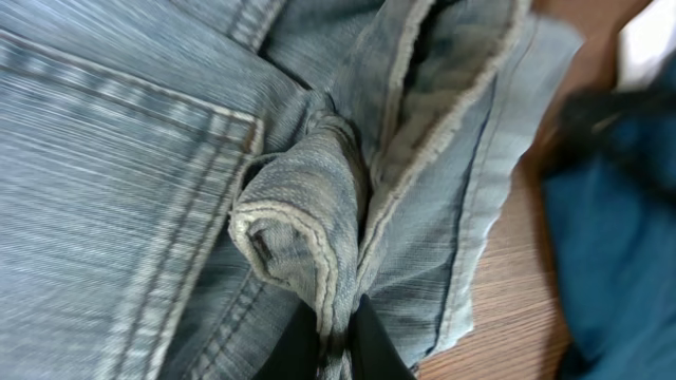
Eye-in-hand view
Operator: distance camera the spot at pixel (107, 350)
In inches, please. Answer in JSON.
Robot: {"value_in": 5.9}
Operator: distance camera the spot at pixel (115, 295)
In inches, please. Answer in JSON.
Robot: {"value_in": 5.8}
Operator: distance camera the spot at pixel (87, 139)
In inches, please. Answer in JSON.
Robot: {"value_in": 5.2}
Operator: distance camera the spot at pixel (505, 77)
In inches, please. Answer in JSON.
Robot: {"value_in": 7.2}
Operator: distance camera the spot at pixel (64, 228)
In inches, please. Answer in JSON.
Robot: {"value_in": 5.3}
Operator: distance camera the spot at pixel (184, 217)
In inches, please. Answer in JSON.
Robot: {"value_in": 5.9}
